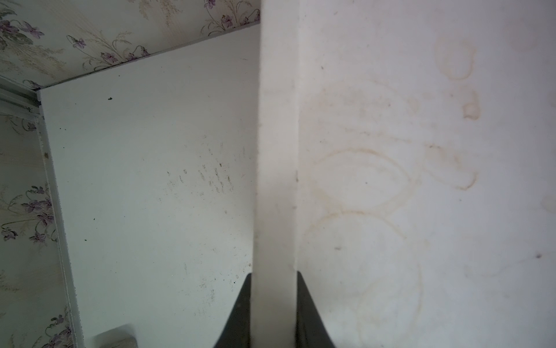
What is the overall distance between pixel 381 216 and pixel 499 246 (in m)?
0.071

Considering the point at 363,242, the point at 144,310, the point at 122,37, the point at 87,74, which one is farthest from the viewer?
the point at 87,74

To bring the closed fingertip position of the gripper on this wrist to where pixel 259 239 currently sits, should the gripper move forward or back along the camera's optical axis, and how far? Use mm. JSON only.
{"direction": "back", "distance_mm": 26}

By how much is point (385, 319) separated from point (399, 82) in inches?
5.01

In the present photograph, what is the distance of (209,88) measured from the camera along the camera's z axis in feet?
1.200

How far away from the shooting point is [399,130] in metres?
0.114

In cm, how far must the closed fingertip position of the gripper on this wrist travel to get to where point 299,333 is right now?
3.2

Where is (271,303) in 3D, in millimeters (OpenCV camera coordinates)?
(-1, 43, 69)

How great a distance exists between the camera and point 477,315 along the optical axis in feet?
0.350

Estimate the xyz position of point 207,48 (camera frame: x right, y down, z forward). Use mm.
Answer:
(-128, -220, 373)

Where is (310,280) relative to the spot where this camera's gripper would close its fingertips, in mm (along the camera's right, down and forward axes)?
(19, 4, 10)

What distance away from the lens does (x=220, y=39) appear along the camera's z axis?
1.232 ft

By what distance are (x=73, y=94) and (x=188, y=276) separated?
1.256ft

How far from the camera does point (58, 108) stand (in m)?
0.363

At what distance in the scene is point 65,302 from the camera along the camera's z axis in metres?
0.369

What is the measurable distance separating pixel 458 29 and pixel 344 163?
0.109 m

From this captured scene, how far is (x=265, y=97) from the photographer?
0.075 metres

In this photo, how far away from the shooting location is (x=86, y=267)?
13.05 inches

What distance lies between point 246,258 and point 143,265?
0.581ft

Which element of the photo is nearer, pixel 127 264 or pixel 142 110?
pixel 127 264

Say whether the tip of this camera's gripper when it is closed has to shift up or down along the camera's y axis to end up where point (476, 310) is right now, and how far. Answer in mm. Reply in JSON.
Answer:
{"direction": "down", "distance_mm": 21}

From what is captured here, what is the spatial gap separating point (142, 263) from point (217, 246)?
0.130 metres

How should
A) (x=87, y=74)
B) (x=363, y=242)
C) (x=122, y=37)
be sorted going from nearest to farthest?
1. (x=363, y=242)
2. (x=122, y=37)
3. (x=87, y=74)

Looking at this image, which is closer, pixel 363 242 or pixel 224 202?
pixel 363 242

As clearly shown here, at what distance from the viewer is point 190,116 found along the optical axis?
360 millimetres

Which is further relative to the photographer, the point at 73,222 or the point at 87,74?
the point at 87,74

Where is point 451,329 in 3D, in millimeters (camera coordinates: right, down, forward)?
(97, 80, 106)
